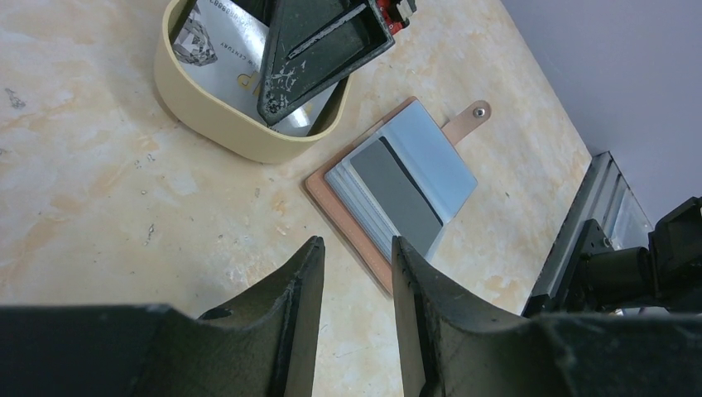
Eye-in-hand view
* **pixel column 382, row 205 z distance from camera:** 241 mm.
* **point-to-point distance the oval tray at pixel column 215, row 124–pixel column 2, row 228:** 96 mm.
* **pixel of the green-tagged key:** Not in this picture.
